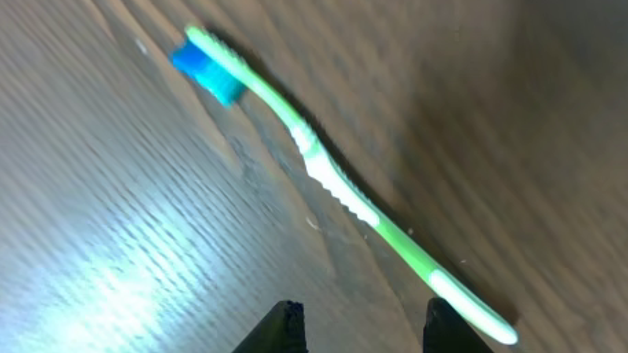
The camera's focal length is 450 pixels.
Question: Gripper-to-toothbrush alignment offset, please.
A: 5.7 centimetres to the right, 3.2 centimetres up B: 5.7 centimetres to the right, 3.2 centimetres down C: 5.7 centimetres to the left, 3.2 centimetres down D: 5.7 centimetres to the left, 3.2 centimetres up
Answer: D

Question: Along the gripper's pointing direction, how far is the fingertip plane from the toothbrush?
A: 22.9 centimetres B: 10.5 centimetres
Answer: B

